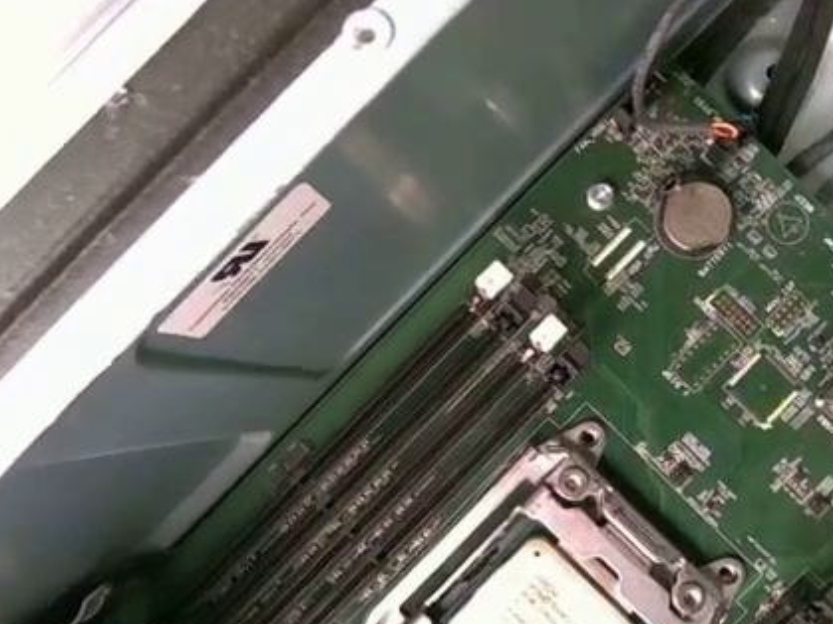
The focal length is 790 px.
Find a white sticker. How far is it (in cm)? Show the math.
Position in the image: (301, 207)
Edge pixels: (177, 335), (317, 192)
Apparent size = √((317 − 177)² + (335 − 192)²) = 200 px
True size ≈ 3.0 cm
Depth = focal length × true size / apparent size = 790 × 3.0 / 200 = 11.8 cm
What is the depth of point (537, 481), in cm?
22.4
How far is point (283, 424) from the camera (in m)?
0.22
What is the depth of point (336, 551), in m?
0.22
